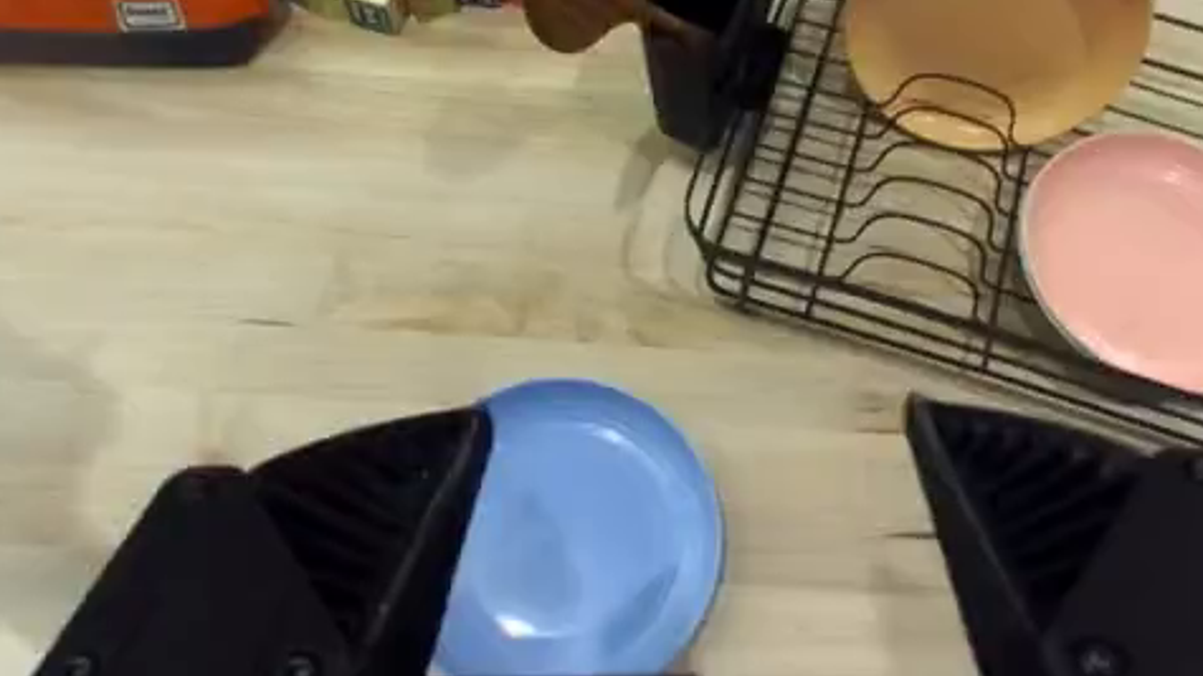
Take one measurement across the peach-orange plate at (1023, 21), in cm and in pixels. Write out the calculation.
Actual size: about 17.5 cm
Opposite edges: (847, 21), (1151, 21)
Size in pixels = 1151 - 847 = 304 px
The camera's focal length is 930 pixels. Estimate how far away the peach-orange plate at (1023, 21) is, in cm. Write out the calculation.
Distance = focal length * actual size / size in pixels = 930 * 17.5 / 304 = 53.5 cm
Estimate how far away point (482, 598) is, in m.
0.50
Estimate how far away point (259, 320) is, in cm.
55.3
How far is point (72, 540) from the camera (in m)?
0.50
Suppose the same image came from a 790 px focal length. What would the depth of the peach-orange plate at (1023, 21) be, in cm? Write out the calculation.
Distance = focal length * actual size / size in pixels = 790 * 17.5 / 304 = 45.5 cm
